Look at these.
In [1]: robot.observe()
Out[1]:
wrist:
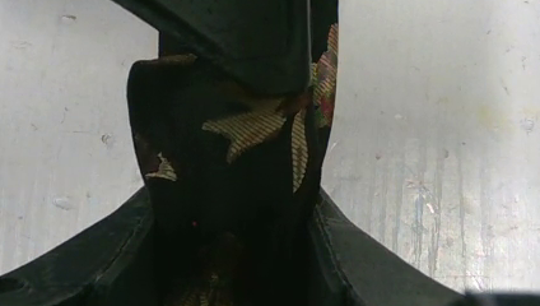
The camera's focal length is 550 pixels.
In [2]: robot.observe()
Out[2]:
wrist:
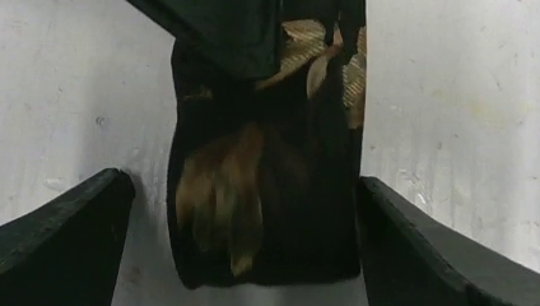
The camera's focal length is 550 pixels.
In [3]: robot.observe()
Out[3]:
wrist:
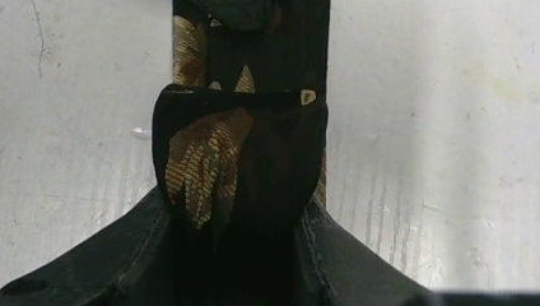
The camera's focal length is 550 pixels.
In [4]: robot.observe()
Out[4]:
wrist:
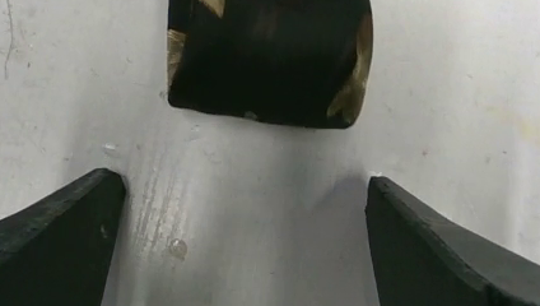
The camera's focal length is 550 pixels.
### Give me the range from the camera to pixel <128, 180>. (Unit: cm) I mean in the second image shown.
approx. 14.9 cm

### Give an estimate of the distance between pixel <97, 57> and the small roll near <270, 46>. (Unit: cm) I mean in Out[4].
approx. 5.6 cm

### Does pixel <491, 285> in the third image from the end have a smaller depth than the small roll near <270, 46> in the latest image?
yes

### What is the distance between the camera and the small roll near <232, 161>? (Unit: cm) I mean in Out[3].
approx. 11.1 cm

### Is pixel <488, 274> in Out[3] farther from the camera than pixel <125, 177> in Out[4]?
yes

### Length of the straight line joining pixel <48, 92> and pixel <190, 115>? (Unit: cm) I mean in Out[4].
approx. 4.1 cm

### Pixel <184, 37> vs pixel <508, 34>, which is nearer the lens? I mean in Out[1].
pixel <184, 37>

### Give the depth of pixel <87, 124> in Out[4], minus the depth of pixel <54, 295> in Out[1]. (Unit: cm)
8.7 cm

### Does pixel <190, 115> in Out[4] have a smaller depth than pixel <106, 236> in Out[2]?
no

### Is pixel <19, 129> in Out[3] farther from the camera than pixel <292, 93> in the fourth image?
yes

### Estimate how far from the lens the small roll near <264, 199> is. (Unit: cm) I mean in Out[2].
approx. 13.2 cm

